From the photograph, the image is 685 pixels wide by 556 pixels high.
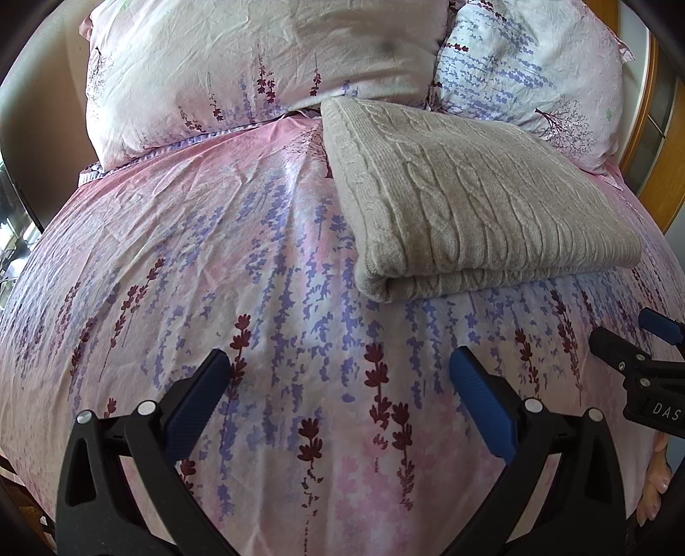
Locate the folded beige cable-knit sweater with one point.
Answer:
(480,205)

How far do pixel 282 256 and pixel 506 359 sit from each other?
137 mm

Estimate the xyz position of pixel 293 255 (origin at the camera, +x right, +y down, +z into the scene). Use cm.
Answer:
(-2.8, -1.4, 15.1)

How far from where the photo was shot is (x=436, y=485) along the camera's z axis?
74 mm

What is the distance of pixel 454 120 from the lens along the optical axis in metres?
0.17

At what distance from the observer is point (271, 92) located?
236mm

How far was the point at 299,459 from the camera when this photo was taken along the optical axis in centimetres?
8.6

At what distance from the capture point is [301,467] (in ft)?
0.27

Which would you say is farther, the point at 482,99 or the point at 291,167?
the point at 482,99

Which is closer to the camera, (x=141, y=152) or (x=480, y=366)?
(x=480, y=366)

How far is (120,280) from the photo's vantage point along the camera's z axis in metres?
0.14

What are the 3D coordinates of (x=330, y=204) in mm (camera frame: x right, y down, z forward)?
(-7, -51, 173)

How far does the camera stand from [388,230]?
102mm

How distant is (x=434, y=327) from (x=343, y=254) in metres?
0.06

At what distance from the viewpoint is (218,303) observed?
0.13 meters

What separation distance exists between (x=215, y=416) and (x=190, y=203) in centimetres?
17.3

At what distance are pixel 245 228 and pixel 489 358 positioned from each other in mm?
167

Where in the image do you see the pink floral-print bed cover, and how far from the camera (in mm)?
(214, 265), 148 mm

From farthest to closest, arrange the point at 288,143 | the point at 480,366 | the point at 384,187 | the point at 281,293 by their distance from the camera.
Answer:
the point at 288,143
the point at 281,293
the point at 384,187
the point at 480,366
